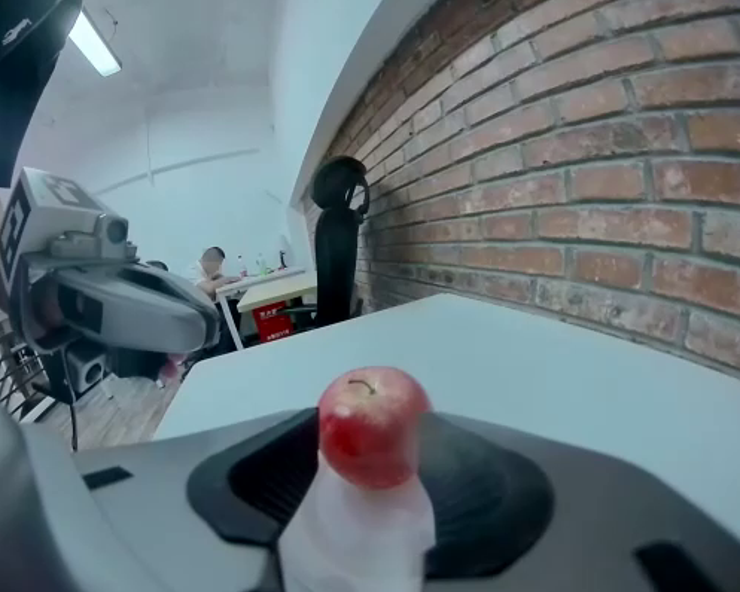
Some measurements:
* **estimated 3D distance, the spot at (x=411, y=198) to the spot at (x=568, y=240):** 447 mm
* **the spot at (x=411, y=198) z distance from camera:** 632 mm
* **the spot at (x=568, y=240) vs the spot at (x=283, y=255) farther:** the spot at (x=283, y=255)
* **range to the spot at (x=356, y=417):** 113 mm
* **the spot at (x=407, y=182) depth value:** 633 mm
